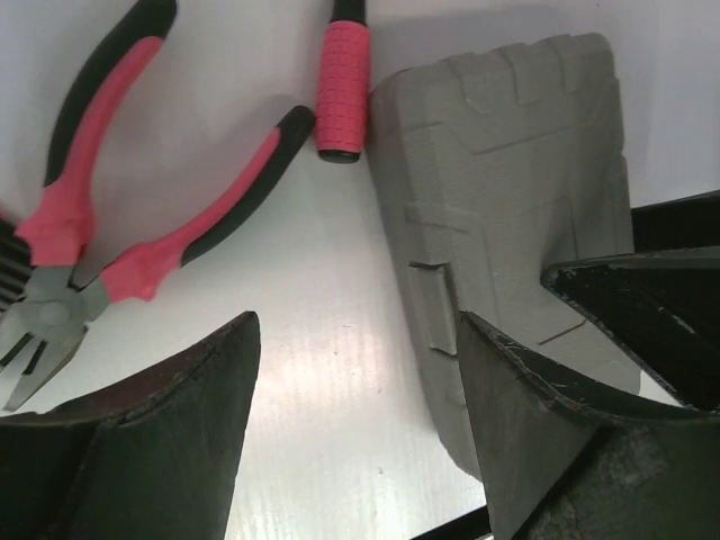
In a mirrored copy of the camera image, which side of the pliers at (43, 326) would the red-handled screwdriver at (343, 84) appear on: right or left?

Left.

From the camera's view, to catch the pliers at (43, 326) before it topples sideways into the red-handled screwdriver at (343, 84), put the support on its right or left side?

Right.

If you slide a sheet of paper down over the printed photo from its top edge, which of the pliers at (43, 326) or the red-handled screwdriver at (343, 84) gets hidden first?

The red-handled screwdriver.

